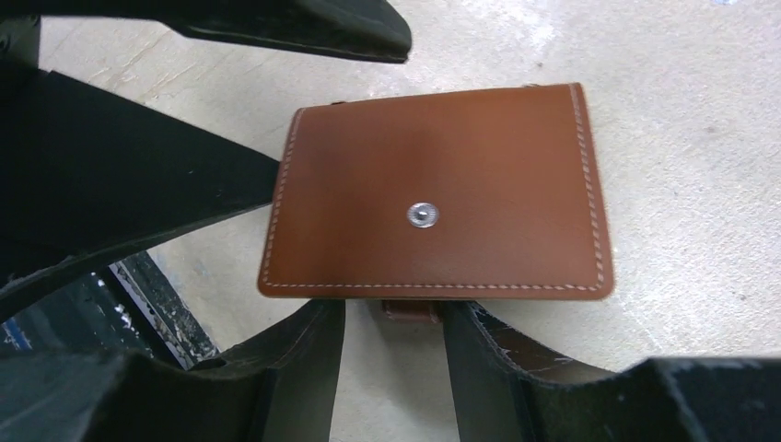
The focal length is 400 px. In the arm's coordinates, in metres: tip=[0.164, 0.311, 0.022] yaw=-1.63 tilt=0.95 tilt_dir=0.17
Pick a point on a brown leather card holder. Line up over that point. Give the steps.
Brown leather card holder: at (475, 154)
Spot straight below the gripper: (392, 297)
Gap right in the picture ≈ 0.033 m
Gap up in the picture ≈ 0.046 m
Picture right, in the arm's axes = (cos(yaw), sin(yaw)) = (cos(-1.63), sin(-1.63)) = (-0.059, -0.998)
Picture up, in the arm's axes = (-sin(yaw), cos(yaw)) = (0.998, -0.059)
Move = gap right × picture right + gap up × picture up = 0.033 × (-0.059, -0.998) + 0.046 × (0.998, -0.059) = (0.044, -0.036) m
Goal = tip + move = (0.164, 0.311) + (0.044, -0.036) = (0.208, 0.275) m
Length of the move = √(0.044² + (-0.036)²) = 0.057 m
Lined up to begin with (within 0.02 m)? 0.057 ≥ 0.02, so no
